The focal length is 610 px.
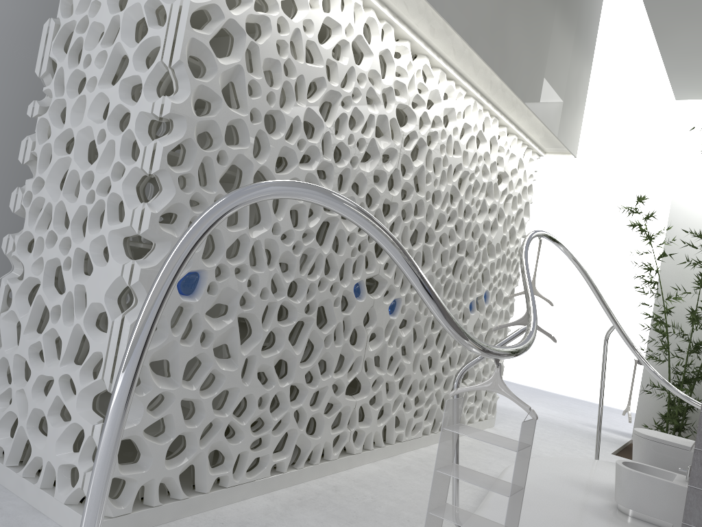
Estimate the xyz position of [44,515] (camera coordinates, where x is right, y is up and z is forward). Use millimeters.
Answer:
(-1471, -1208, 2915)

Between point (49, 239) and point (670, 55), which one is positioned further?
point (670, 55)

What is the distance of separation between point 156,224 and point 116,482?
1.44 m

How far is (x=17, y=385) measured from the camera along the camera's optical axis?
3203 millimetres

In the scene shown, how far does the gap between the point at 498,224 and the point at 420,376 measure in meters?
1.90

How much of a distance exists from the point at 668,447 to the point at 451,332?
305 centimetres

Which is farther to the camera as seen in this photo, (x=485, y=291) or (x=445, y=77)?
(x=485, y=291)

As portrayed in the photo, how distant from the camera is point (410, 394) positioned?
5.16 m

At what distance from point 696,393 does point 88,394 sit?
6.99 meters

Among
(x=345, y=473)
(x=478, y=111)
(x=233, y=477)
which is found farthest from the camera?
(x=478, y=111)

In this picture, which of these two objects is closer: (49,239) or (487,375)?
(49,239)

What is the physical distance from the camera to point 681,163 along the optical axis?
7.64 m

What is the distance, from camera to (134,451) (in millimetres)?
3727

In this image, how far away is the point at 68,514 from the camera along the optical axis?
2.82m

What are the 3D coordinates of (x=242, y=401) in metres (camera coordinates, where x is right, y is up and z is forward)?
(-0.64, -0.81, 3.56)

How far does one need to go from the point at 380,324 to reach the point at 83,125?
2.43m

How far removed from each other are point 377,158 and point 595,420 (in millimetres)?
6153

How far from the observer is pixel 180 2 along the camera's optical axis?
2.85 meters

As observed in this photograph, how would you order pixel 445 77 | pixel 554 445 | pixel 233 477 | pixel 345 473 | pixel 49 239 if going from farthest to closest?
1. pixel 554 445
2. pixel 445 77
3. pixel 345 473
4. pixel 233 477
5. pixel 49 239

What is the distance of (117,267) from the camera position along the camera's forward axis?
2.83m

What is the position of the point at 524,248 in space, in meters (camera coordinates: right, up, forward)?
(1.35, 0.11, 4.71)

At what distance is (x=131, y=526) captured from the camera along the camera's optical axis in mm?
2891

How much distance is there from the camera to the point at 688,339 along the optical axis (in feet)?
22.5
